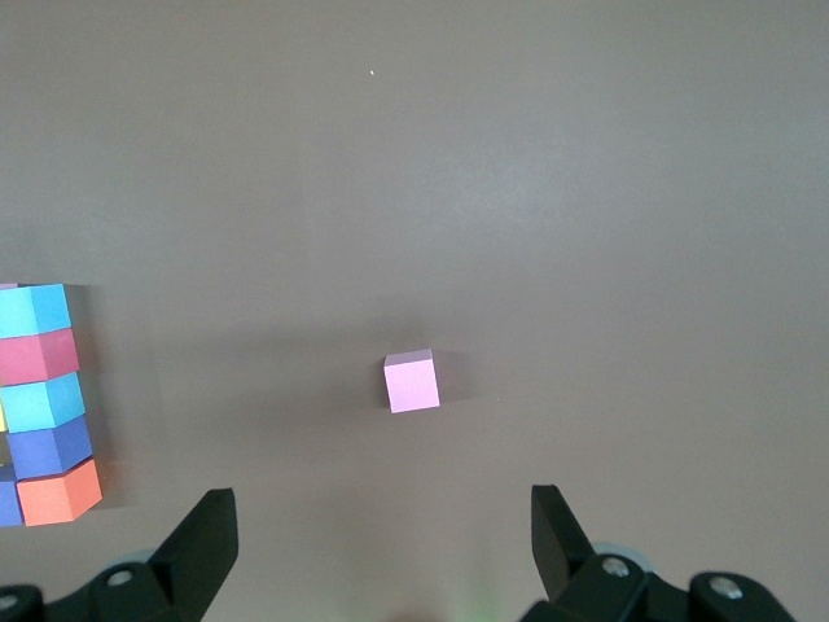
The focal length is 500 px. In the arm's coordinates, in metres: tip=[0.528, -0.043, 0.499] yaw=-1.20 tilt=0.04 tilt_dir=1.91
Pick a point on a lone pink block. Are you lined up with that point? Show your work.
Lone pink block: pixel (411, 381)
Spot straight below the gripper: (419, 314)
Error right in the picture ≈ -0.010 m
Error up in the picture ≈ -0.075 m
Picture right, in the arm's axes = (cos(yaw), sin(yaw)) = (cos(-1.20), sin(-1.20)) = (0.362, -0.932)
Picture up, in the arm's axes = (-sin(yaw), cos(yaw)) = (0.932, 0.362)
Move = error right · picture right + error up · picture up = -0.010 · (0.362, -0.932) + (-0.075) · (0.932, 0.362) = (-0.074, -0.018) m
New position = tip + move = (0.528, -0.043) + (-0.074, -0.018) = (0.454, -0.061) m
Length of the move = √((-0.074)² + (-0.018)²) = 0.076 m
Lined up (within 0.02 m)? 0.076 ≥ 0.02, so no
